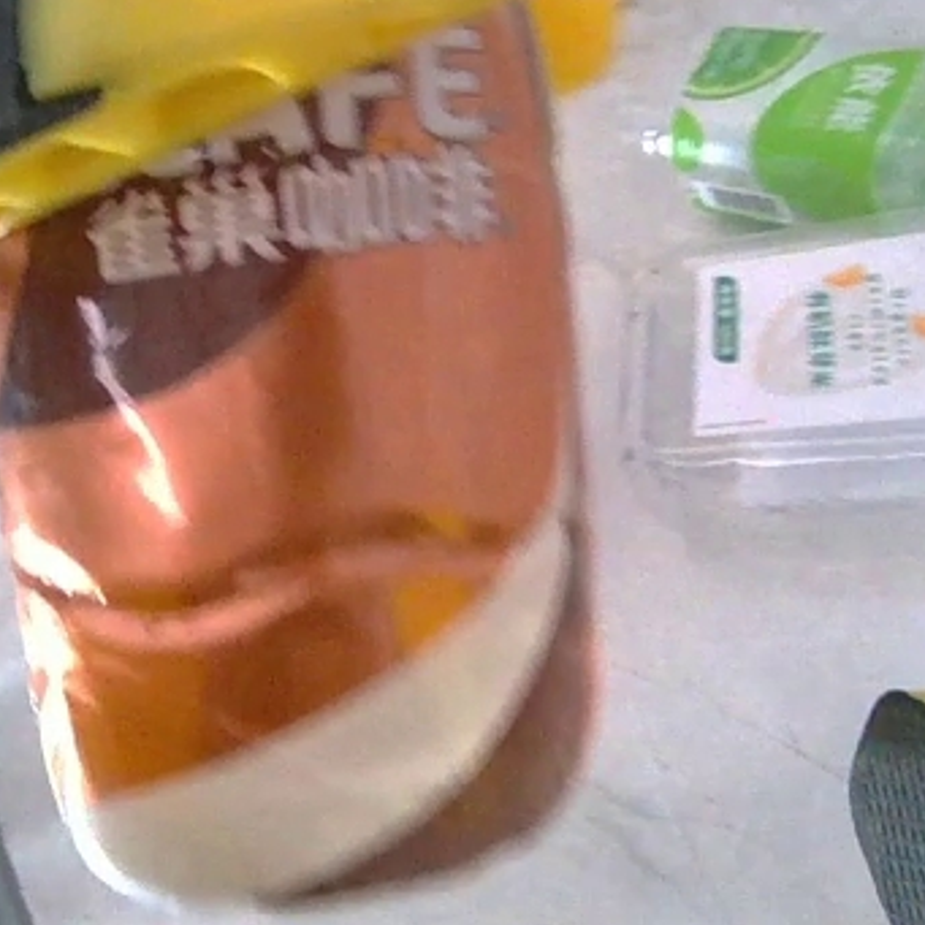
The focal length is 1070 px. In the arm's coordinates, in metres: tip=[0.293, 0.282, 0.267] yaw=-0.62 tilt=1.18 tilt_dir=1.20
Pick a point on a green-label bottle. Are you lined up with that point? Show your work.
Green-label bottle: pixel (798, 120)
Spot straight below the gripper: (327, 755)
Error right in the picture ≈ 0.063 m
Error up in the picture ≈ 0.237 m
Picture right, in the arm's axes = (cos(yaw), sin(yaw)) = (cos(-0.62), sin(-0.62)) = (0.814, -0.581)
Picture up, in the arm's axes = (-sin(yaw), cos(yaw)) = (0.581, 0.814)
Move = error right * picture right + error up * picture up = 0.063 * (0.814, -0.581) + 0.237 * (0.581, 0.814) = (0.189, 0.156) m
New position = tip + move = (0.293, 0.282) + (0.189, 0.156) = (0.482, 0.438) m
Length of the move = sqrt(0.189^2 + 0.156^2) = 0.245 m
Lined up (within 0.02 m)? 0.245 >= 0.02, so no
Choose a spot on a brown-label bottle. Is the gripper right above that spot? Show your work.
Brown-label bottle: pixel (269, 514)
Spot straight below the gripper: (327, 755)
Error right in the picture ≈ 0.008 m, ignoring height (the point only appears left of the landing spot because of the viewpoint)
Error up in the picture ≈ 0.012 m
Picture right, in the arm's axes = (cos(yaw), sin(yaw)) = (cos(-0.62), sin(-0.62)) = (0.814, -0.581)
Picture up, in the arm's axes = (-sin(yaw), cos(yaw)) = (0.581, 0.814)
Move = error right * picture right + error up * picture up = 0.008 * (0.814, -0.581) + 0.012 * (0.581, 0.814) = (0.013, 0.005) m
New position = tip + move = (0.293, 0.282) + (0.013, 0.005) = (0.306, 0.287) m
Length of the move = sqrt(0.013^2 + 0.005^2) = 0.014 m
Lined up (within 0.02 m)? 0.014 < 0.02, so yes
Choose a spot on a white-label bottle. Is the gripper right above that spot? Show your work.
White-label bottle: pixel (842, 337)
Spot straight below the gripper: (327, 755)
Error right in the picture ≈ 0.052 m
Error up in the picture ≈ 0.158 m
Picture right, in the arm's axes = (cos(yaw), sin(yaw)) = (cos(-0.62), sin(-0.62)) = (0.814, -0.581)
Picture up, in the arm's axes = (-sin(yaw), cos(yaw)) = (0.581, 0.814)
Move = error right * picture right + error up * picture up = 0.052 * (0.814, -0.581) + 0.158 * (0.581, 0.814) = (0.134, 0.098) m
New position = tip + move = (0.293, 0.282) + (0.134, 0.098) = (0.427, 0.380) m
Length of the move = sqrt(0.134^2 + 0.098^2) = 0.166 m
Lined up (within 0.02 m)? 0.166 >= 0.02, so no
